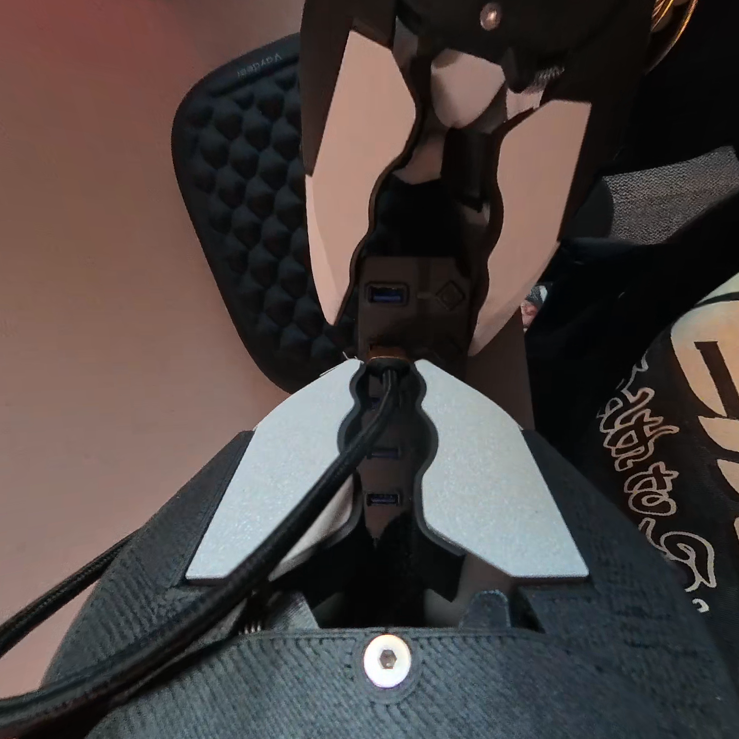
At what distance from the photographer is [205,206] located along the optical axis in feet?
0.686

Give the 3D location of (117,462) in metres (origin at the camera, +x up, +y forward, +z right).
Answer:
(-0.054, 0.227, -0.143)

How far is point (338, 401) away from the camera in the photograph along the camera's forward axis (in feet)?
0.343

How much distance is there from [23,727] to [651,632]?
0.082 metres

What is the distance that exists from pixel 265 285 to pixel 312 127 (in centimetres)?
8.7

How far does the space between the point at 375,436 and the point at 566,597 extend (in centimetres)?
5.4

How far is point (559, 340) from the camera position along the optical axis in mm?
268

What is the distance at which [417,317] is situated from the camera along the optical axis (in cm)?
15.6

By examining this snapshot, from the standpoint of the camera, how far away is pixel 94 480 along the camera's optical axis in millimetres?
228

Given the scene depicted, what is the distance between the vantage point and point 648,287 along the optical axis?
24.8cm

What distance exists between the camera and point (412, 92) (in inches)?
4.85

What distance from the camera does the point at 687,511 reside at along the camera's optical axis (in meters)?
0.195

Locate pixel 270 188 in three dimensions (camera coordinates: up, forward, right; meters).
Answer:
(0.090, 0.205, -0.049)

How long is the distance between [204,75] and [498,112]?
7.09 inches

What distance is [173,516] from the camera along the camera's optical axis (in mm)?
74

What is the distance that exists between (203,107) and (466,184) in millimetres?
149

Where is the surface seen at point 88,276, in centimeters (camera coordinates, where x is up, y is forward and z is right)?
(5.2, 23.6, -16.0)

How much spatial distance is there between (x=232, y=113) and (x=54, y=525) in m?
0.248
